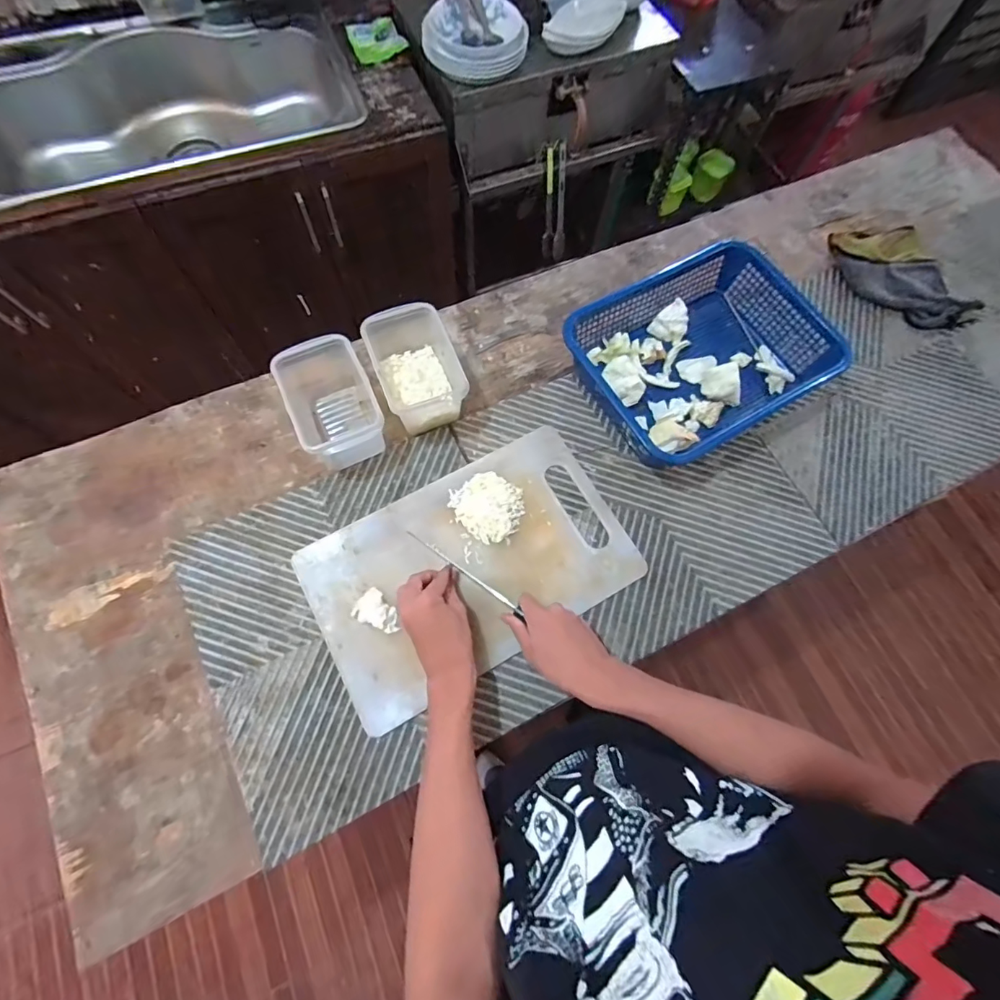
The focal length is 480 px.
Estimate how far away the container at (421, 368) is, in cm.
66.5
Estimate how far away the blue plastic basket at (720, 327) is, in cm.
68.6
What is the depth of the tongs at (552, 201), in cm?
125.3
